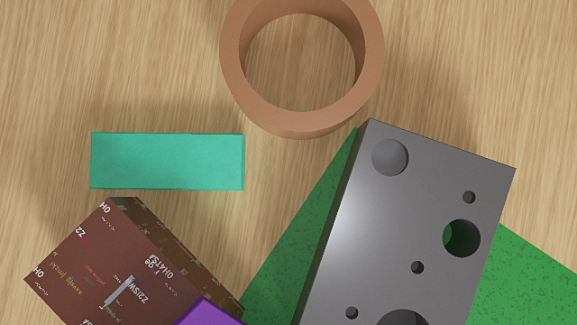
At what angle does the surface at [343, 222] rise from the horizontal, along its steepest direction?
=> roughly 0°
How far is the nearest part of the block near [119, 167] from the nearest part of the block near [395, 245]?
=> roughly 6 centimetres
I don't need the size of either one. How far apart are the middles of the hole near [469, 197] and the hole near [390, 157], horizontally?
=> roughly 5 centimetres
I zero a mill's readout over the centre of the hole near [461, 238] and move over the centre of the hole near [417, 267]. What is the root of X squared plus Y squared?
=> roughly 3 centimetres
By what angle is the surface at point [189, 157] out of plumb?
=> roughly 90°
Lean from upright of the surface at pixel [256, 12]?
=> roughly 1°
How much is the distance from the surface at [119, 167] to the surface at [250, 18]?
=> roughly 13 centimetres
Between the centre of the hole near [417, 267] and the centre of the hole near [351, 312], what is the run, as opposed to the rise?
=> roughly 5 centimetres
